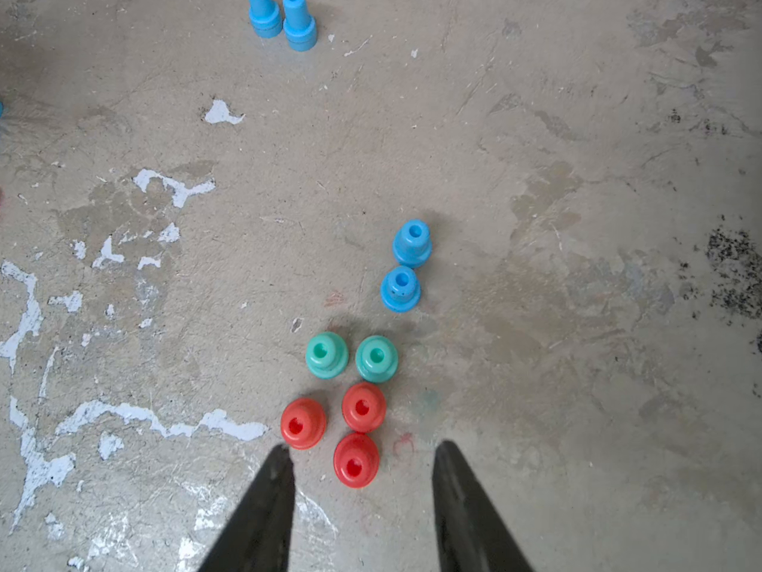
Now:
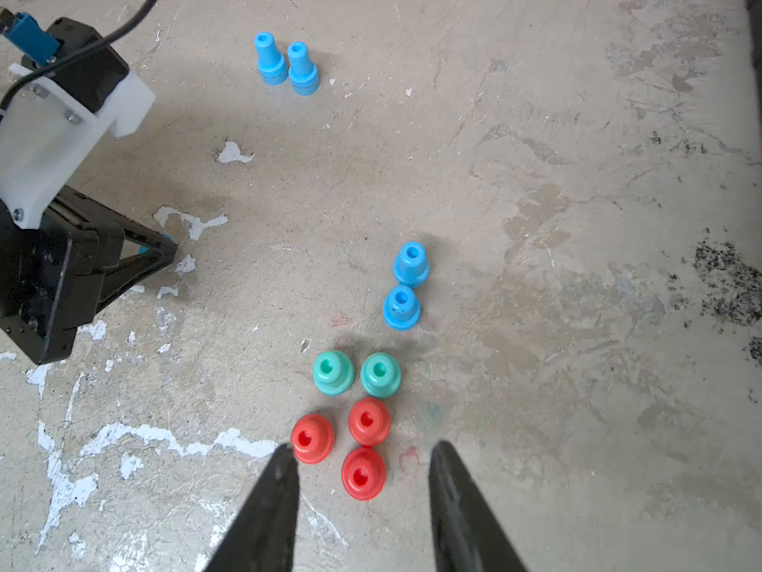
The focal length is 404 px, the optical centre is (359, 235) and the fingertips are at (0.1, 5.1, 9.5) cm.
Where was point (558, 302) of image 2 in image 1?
[564, 288]
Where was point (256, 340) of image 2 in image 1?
[245, 318]
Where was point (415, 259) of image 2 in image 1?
[418, 238]
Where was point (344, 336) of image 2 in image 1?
[338, 316]
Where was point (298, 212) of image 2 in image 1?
[291, 181]
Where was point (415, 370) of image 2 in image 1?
[412, 354]
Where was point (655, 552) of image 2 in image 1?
[649, 544]
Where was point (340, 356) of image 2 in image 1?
[335, 339]
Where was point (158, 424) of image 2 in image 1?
[139, 403]
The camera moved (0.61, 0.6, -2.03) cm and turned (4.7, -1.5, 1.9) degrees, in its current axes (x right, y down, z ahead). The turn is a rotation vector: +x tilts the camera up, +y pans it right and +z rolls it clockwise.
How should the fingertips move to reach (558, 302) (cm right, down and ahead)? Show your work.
Same point in image 1: (564, 288)
Lens distortion: small
Corrected for the turn = (564, 288) rotated by (-4.7, 1.5, -1.9) degrees = (583, 316)
Shift in x = 583 - 558 = 25 px
Pixels from centre = 583 - 359 = 224 px
Depth = (focal length * move right - pixels from centre * move ahead) / shift = (404 * 0.61 - 224 * (-2.03)) / 25 = (246.44 - (-454.72)) / 25 = 701.16 / 25 = 28.0 cm
Right of the camera: about 13.8 cm
Down from the camera: about 4.4 cm
From the fingertips = (right, down, depth) - fingertips = (13.8, 4.4, 28.0) - (0.1, 5.1, 9.5) = (13.7, -0.7, 18.5) cm
Is that point where the fingertips would close? no
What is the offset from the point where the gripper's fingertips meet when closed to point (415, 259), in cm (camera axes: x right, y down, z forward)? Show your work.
Same point in image 1: (418, 238)
Lens distortion: small
Corrected for the turn = (418, 238) rotated by (-4.7, 1.5, -1.9) degrees = (430, 269)
Shift in x = 430 - 415 = 15 px
Pixels from centre = 430 - 359 = 71 px
Depth = (focal length * move right - pixels from centre * move ahead) / shift = (404 * 0.61 - 71 * (-2.03)) / 15 = (246.44 - (-144.13)) / 15 = 390.57 / 15 = 26.0 cm
Right of the camera = (x - centre x) * depth / focal length = (415 - 359) * 26.0 / 404 = 3.6 cm
Down from the camera = (y - centre y) * depth / focal length = (259 - 235) * 26.0 / 404 = 1.5 cm
From the fingertips = (right, down, depth) - fingertips = (3.6, 1.5, 26.0) - (0.1, 5.1, 9.5) = (3.5, -3.6, 16.5) cm
Is that point where the fingertips would close? no
